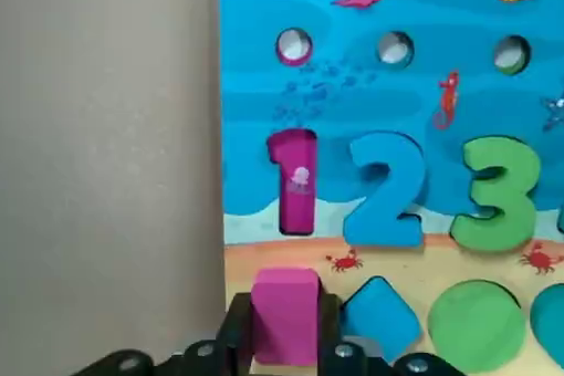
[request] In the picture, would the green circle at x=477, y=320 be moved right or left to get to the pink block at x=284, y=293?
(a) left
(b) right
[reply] a
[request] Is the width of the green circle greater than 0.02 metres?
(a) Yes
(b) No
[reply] a
